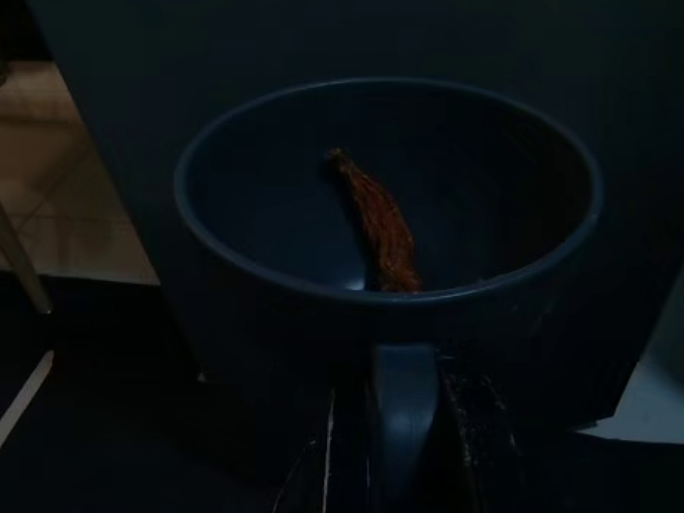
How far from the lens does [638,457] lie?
2.809ft

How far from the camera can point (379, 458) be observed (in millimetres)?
80

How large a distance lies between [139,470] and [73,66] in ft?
2.043

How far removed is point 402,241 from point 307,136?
0.041 meters

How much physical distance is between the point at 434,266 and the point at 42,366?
102.1 cm

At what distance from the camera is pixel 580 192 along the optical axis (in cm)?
13.8

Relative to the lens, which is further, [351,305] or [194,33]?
[194,33]

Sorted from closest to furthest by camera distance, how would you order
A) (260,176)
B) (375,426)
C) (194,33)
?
(375,426) < (260,176) < (194,33)

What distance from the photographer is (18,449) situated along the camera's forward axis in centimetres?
92.0

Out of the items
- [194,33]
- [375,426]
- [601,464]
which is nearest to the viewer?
[375,426]

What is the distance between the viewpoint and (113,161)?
0.521m

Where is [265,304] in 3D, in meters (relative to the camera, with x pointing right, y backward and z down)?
(-0.014, -0.109, 0.009)

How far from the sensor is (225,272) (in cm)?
11.1

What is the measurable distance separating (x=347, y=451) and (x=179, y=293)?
60.3 centimetres

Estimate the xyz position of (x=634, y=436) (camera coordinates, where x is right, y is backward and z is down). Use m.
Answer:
(0.471, -0.948, 0.290)

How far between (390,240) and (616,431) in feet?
3.114

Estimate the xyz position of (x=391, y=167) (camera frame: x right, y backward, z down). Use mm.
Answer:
(15, -186, -27)

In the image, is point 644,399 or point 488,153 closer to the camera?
point 488,153

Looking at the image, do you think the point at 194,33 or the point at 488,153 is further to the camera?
the point at 194,33

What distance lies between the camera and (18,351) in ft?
3.415

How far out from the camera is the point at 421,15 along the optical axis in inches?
18.23

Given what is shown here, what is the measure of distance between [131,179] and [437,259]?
41.2 centimetres

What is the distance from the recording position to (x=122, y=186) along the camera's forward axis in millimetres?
538
